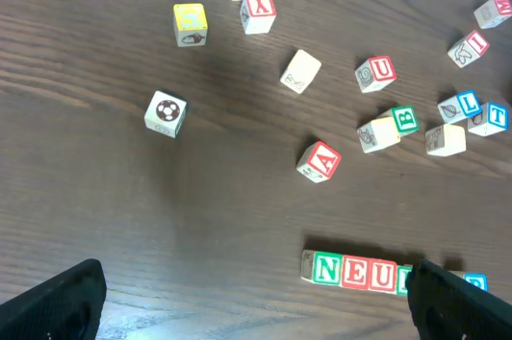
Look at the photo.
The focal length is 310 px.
remaining end effector advance to the J-marked block at <296, 77>: 28 centimetres
the wooden cube at <190, 16> forward separation from fingertips along the tool axis: 28 centimetres
the wooden cube at <190, 16> horizontal side vs hand: left
required lateral move for the J-marked block at <296, 77>: right
